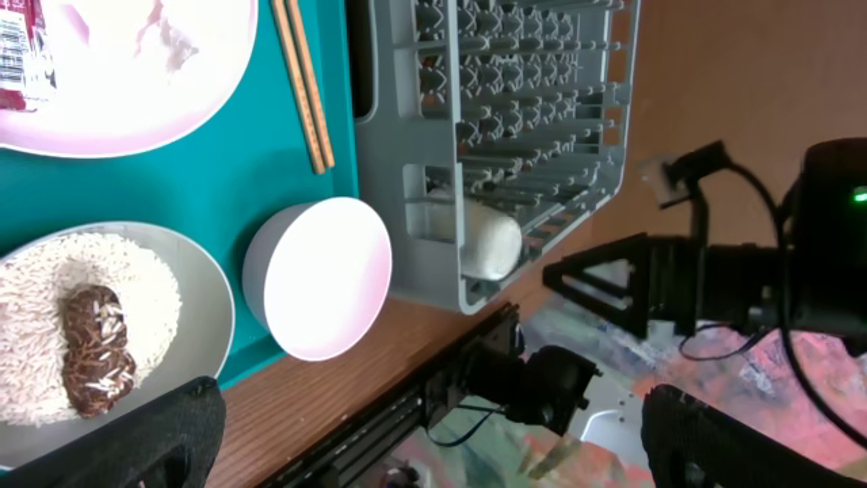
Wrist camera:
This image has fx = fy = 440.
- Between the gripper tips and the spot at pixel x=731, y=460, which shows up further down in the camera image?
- The spot at pixel x=731, y=460
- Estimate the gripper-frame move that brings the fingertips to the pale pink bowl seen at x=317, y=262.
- Left 0.093m / down 0.095m / forward 0.240m
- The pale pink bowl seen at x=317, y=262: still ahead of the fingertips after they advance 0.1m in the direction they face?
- Yes
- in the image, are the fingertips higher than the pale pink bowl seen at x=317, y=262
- No
